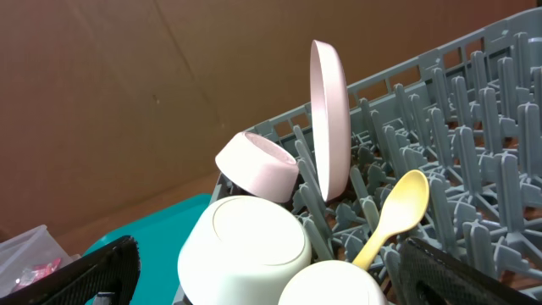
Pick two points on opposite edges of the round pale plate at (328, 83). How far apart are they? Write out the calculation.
Actual span ≈ 15.3 cm
Edge pixels: (325, 43), (336, 196)
Span in pixels = sqrt((336 - 325)^2 + (196 - 43)^2) = 153 px
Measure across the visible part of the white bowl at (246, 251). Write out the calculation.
Actual span ≈ 11.0 cm
Edge pixels: (181, 250), (311, 250)
Span in pixels = 311 - 181 = 130 px
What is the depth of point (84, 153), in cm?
65.8
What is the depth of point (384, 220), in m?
0.223
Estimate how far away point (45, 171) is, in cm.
68.1
